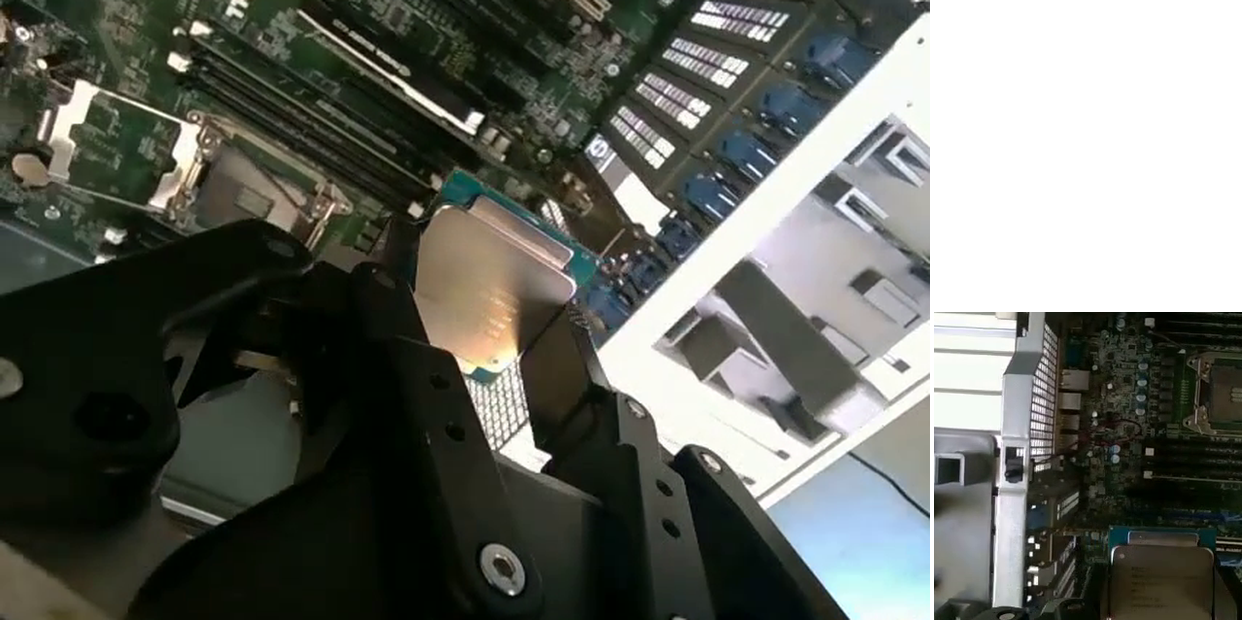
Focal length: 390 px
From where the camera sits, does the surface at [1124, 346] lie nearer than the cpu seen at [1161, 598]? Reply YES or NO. NO.
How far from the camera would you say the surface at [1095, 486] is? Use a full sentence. In camera coordinates, the surface at [1095, 486] has a depth of 36.4 cm.
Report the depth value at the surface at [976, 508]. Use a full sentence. In this image, the depth of the surface at [976, 508] is roughly 39.9 cm.
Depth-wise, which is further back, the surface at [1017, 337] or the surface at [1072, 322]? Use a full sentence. Between the surface at [1072, 322] and the surface at [1017, 337], the one that lies farther from the camera is the surface at [1072, 322].
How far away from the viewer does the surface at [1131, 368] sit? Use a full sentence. From where the picture was taken, the surface at [1131, 368] is about 35.3 cm away.
